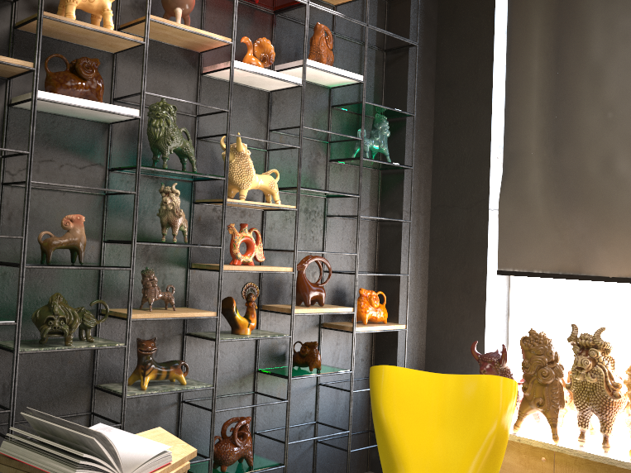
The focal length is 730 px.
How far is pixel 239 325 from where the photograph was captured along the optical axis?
3.73 meters

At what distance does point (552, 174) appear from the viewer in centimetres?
436

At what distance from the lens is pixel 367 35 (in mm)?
4293

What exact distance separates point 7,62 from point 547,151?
120 inches

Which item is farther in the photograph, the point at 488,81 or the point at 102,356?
the point at 488,81

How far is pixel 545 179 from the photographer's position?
4370mm

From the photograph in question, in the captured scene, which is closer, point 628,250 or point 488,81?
point 628,250

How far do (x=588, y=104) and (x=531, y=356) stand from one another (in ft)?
4.93

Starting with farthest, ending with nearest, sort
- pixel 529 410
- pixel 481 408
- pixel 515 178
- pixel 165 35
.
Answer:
pixel 515 178, pixel 529 410, pixel 165 35, pixel 481 408

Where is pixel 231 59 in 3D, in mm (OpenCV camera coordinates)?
(-416, -871, 3559)

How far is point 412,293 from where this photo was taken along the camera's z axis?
4.79 m

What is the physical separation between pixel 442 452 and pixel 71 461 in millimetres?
1574

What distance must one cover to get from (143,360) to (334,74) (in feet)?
6.29

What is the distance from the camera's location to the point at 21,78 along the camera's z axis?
3073mm

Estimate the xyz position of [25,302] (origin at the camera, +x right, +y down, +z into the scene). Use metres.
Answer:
(-1.25, 0.28, 3.12)

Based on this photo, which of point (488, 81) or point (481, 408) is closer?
point (481, 408)

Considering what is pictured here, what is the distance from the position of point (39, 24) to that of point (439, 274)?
117 inches

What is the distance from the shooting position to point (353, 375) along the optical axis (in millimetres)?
4249

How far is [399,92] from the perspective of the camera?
4764 millimetres

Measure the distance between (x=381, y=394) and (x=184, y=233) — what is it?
118cm

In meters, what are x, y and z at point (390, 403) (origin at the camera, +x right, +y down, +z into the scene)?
(0.33, 0.74, 3.28)

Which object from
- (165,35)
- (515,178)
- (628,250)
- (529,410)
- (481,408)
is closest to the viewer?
(481,408)

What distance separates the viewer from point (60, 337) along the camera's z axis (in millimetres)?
3239
